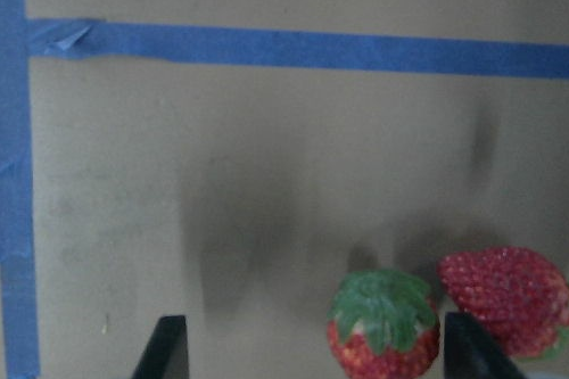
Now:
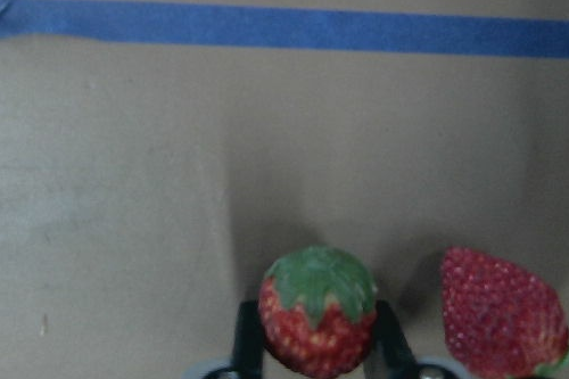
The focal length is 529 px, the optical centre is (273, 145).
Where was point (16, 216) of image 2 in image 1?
[86, 222]
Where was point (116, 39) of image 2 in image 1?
[185, 60]
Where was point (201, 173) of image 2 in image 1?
[257, 183]
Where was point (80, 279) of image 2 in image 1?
[141, 281]
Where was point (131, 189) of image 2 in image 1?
[192, 197]
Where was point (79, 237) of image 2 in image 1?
[142, 241]
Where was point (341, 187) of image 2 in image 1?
[383, 196]
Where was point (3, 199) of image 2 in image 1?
[75, 206]
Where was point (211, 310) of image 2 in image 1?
[261, 310]
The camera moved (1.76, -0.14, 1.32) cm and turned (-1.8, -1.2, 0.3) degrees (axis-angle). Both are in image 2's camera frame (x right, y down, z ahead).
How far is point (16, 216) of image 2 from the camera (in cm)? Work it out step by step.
Same point in image 1: (86, 222)
Lens distortion: small
Corrected for the turn = (86, 222) rotated by (1.8, 1.2, -0.3) degrees = (99, 206)
Disparity in x = 99 - 16 = 83 px
Pixels from centre = 99 - 273 = -174 px
Depth = (focal length * move right - pixels from centre * move ahead) / disparity = (529 * 1.76 - (-174) * 1.32) / 83 = (931.04 - (-229.68)) / 83 = 1160.72 / 83 = 14.0 cm
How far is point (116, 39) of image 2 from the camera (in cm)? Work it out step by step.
Same point in image 1: (185, 60)
Lens distortion: small
Corrected for the turn = (185, 60) rotated by (1.8, 1.2, -0.3) degrees = (195, 44)
Disparity in x = 195 - 116 = 79 px
Pixels from centre = 195 - 273 = -78 px
Depth = (focal length * move right - pixels from centre * move ahead) / disparity = (529 * 1.76 - (-78) * 1.32) / 79 = (931.04 - (-102.96)) / 79 = 1034 / 79 = 13.1 cm
